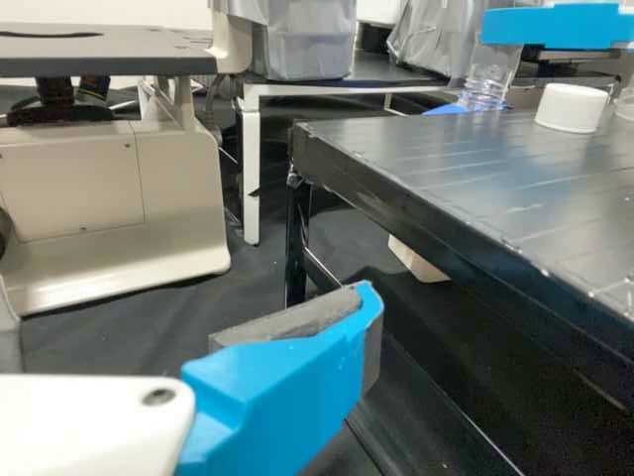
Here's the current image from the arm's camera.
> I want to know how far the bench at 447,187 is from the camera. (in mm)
183 millimeters
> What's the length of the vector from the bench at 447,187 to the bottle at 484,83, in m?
0.204 meters
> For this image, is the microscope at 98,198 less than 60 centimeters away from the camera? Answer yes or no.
Yes
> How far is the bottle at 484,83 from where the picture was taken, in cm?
34.3 centimeters
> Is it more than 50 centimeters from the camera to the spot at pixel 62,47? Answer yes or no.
No
